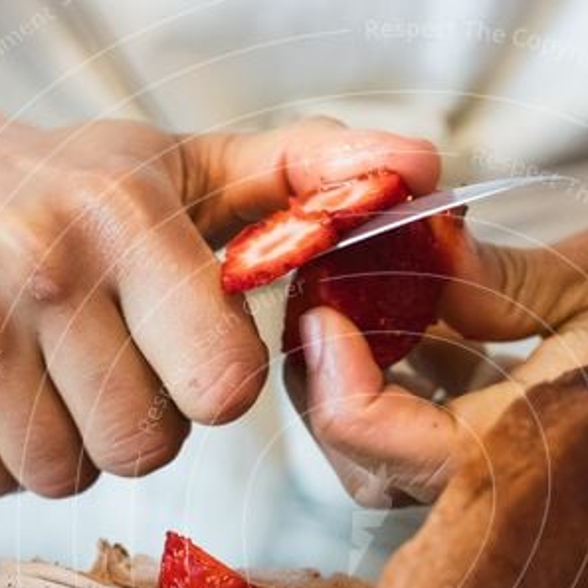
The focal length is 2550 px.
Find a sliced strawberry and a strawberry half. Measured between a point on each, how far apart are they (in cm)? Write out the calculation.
Sliced strawberry: pixel (381, 286), depth: about 46.0 cm
Strawberry half: pixel (305, 228), depth: about 45.2 cm
Gap in the image plane: about 1.6 cm
Depth gap = 46.0 - 45.2 = 0.8 cm
Total distance = sqrt(gap in the image plane^2 + depth gap^2) = sqrt(1.6^2 + 0.8^2) = 1.8 cm
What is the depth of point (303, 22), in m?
0.571
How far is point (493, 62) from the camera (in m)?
0.583
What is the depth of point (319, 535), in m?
0.536
